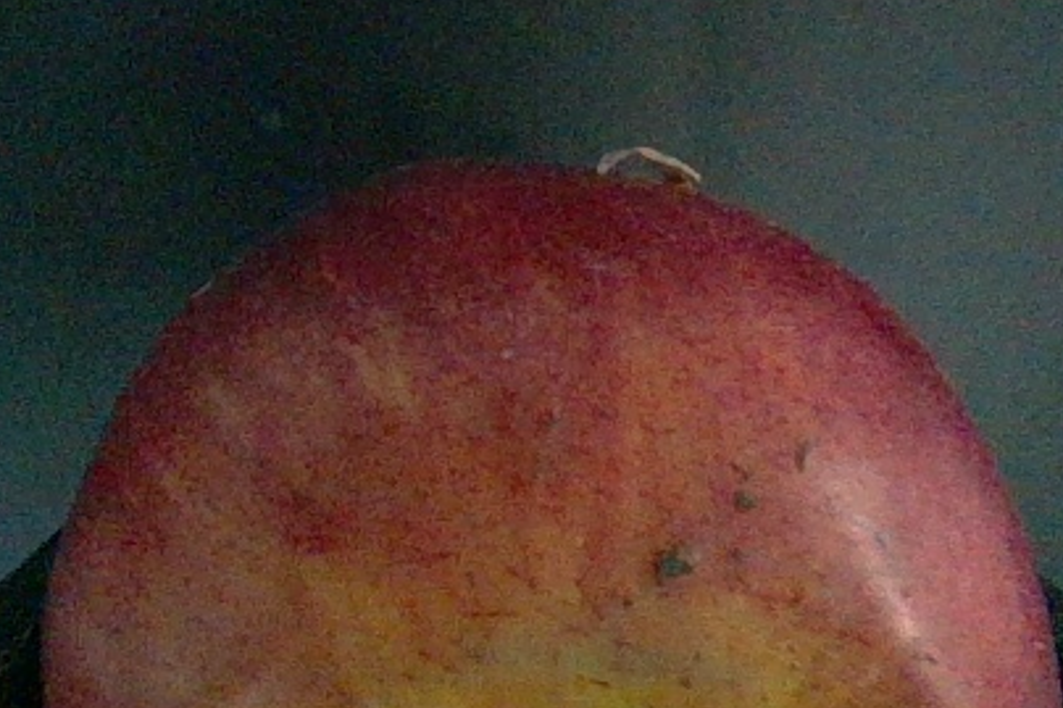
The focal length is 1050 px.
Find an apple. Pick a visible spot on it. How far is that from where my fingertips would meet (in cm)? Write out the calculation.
Where the fingertips would meet: at (514, 550), depth ≈ 10.0 cm
Apple: at (551, 567), depth ≈ 5.8 cm
Ahead = object depth − fingertip depth = 5.8 − 10.0 = -4.2 cm
Right of the fingertips ≈ -0.1 cm
Down from the fingertips ≈ -0.8 cm
Total distance = √(ahead² + right² + down²) = √((-4.2)² + (-0.1)² + (-0.8)²) = 4.3 cm
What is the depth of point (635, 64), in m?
0.191
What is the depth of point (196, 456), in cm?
6.4
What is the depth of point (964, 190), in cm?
19.6
